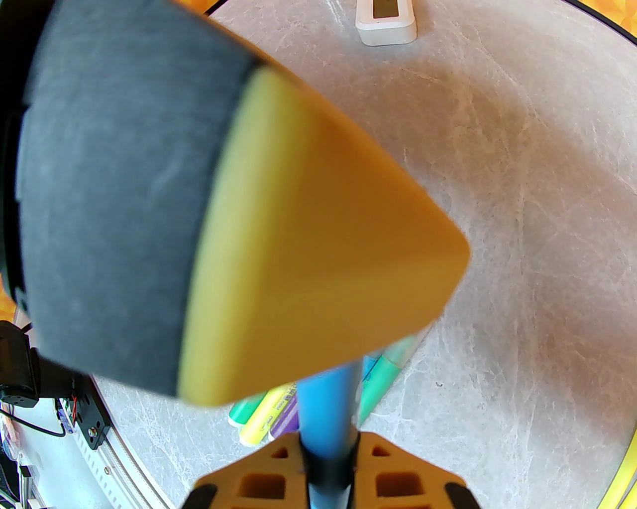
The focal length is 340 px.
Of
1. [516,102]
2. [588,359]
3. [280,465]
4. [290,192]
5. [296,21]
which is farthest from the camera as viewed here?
[296,21]

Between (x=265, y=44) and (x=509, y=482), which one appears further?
(x=265, y=44)

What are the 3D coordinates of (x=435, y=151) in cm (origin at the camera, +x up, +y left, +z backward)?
(8.6, -8.0, -21.5)

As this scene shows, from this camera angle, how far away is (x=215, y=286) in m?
0.030

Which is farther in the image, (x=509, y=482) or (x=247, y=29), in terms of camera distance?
(x=247, y=29)

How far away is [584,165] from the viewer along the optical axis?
172 mm

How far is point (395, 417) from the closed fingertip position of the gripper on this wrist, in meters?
0.116

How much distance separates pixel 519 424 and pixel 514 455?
0.021 meters

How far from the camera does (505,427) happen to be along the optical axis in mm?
164

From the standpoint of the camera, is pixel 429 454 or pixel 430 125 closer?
pixel 429 454

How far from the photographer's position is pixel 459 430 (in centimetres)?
17.4

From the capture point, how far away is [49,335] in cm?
3.1

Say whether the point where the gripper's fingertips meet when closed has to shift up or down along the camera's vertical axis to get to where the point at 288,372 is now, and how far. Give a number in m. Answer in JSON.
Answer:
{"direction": "up", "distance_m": 0.037}

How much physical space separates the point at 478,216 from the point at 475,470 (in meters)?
0.164

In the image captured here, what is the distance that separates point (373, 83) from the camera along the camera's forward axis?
245 millimetres

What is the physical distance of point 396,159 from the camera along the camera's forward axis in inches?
8.82

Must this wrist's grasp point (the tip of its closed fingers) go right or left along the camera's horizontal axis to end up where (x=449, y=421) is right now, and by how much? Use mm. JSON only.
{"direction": "right", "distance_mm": 75}

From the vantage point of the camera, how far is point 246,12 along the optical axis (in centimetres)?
34.8

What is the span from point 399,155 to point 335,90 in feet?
0.301

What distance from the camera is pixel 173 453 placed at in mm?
240

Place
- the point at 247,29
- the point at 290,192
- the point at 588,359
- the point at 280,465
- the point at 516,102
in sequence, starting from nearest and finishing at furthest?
the point at 290,192 → the point at 280,465 → the point at 588,359 → the point at 516,102 → the point at 247,29

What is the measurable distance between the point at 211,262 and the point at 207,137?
1.1 centimetres

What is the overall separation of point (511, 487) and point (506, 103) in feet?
0.904

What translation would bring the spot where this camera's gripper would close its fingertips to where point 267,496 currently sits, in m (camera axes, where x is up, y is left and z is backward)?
(-0.006, 0.016, 0.023)

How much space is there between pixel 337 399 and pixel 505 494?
0.600 feet

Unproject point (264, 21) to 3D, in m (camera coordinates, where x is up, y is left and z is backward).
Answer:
(0.321, 0.074, -0.324)

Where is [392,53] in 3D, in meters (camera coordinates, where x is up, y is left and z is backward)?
(0.198, -0.063, -0.246)
